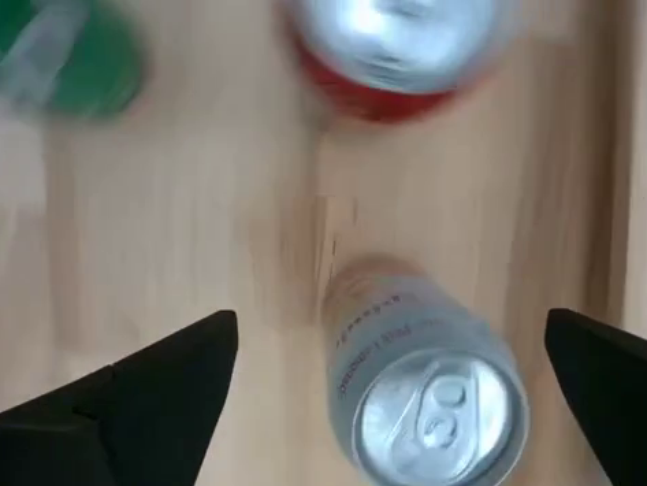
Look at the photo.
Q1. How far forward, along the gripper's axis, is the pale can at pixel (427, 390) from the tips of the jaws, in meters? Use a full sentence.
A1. The fingertips would come level with the pale can at pixel (427, 390) after a forward move of 0.007m.

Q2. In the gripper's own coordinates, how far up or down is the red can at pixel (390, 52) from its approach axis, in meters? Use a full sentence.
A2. For the arm to point straight at the red can at pixel (390, 52), its up/down shift in the gripper frame is 0.063m up.

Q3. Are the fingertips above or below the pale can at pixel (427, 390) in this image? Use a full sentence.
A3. The fingertips appear above the pale can at pixel (427, 390) in the image.

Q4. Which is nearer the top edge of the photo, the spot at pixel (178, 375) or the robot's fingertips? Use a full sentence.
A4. The robot's fingertips are nearer the top of the photo than the spot at pixel (178, 375).

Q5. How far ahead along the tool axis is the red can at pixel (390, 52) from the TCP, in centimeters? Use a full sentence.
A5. The approach depth from the fingertips to the red can at pixel (390, 52) is about 2.3cm.

